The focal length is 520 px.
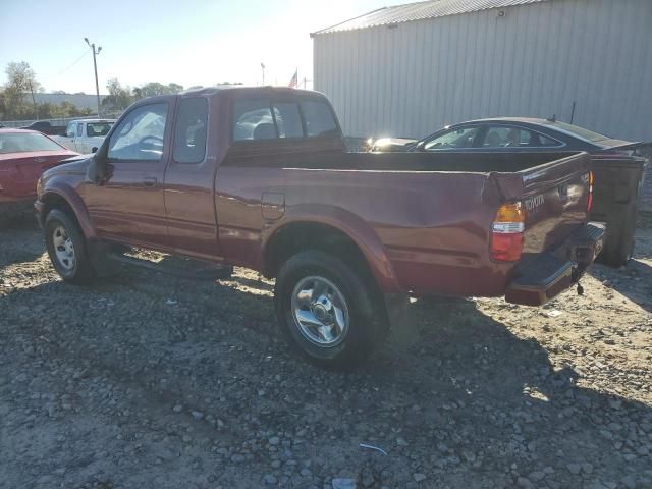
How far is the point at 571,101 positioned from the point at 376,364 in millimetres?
12162

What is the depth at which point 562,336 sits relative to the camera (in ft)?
13.5

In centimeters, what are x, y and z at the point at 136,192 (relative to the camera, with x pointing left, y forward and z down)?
(169, 464, -47)

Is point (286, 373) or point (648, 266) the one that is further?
point (648, 266)

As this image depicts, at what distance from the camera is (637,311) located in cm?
462

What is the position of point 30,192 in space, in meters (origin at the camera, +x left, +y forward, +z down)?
(4.54, 7.98, -0.80)

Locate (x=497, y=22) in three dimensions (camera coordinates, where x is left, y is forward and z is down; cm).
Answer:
(-464, 1407, -599)

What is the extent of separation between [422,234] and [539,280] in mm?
700

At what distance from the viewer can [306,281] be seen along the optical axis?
3.67 m

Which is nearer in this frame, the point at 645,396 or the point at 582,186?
the point at 645,396

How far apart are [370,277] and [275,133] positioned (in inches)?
69.3

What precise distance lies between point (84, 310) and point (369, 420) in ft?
10.3

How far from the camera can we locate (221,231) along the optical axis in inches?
159

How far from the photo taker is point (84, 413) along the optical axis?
3229 mm

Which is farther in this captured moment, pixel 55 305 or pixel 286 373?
pixel 55 305

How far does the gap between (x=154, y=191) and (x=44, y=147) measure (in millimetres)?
5806

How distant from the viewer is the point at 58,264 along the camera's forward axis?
571 centimetres

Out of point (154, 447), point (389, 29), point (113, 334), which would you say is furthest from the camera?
point (389, 29)

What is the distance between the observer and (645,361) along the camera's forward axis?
371 centimetres

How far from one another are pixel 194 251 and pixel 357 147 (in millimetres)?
13622

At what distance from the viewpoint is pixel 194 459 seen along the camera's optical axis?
109 inches

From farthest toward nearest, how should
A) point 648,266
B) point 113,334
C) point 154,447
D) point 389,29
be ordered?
point 389,29 > point 648,266 > point 113,334 > point 154,447

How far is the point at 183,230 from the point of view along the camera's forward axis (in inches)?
171
